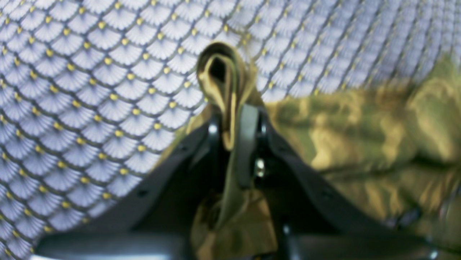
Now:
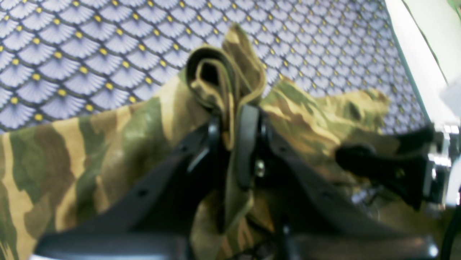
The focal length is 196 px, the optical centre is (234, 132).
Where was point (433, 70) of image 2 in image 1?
out of view
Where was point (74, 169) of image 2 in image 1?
hidden
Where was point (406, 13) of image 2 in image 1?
out of view
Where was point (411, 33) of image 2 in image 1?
out of view
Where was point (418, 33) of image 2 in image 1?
out of view
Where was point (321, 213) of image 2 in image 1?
on the gripper
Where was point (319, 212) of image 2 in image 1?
on the gripper
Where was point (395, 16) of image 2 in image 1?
out of view
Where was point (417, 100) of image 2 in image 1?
out of view
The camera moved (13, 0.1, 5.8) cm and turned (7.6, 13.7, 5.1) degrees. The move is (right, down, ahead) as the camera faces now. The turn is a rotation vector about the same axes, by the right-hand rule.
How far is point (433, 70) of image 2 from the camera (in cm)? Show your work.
In image 1: out of view, so can't triangulate
Estimated depth ≈ 41.6 cm
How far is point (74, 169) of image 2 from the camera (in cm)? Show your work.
In image 1: hidden, so can't triangulate
Estimated depth ≈ 17.0 cm
